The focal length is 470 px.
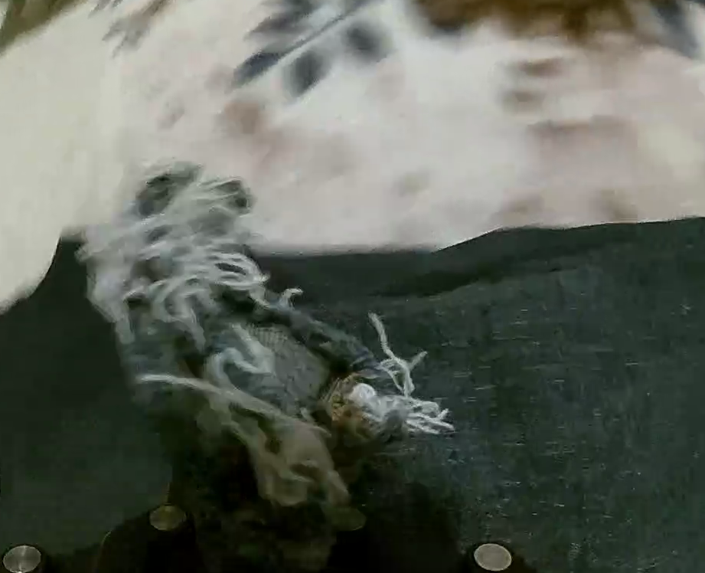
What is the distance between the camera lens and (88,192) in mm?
232

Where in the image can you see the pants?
(602, 395)

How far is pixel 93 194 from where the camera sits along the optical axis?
231mm

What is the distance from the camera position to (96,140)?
9.59 inches

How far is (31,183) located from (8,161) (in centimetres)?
4.6

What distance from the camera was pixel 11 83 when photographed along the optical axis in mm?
297

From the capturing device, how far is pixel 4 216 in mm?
246

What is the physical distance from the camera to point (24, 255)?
9.08 inches

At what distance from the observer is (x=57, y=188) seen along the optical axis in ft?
0.788

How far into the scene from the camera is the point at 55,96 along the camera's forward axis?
271 mm

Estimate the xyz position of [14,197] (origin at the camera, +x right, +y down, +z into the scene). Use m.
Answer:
(-0.218, -0.062, 0.249)

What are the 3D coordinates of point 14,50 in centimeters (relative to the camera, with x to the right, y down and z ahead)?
(-30.0, -23.1, 31.7)
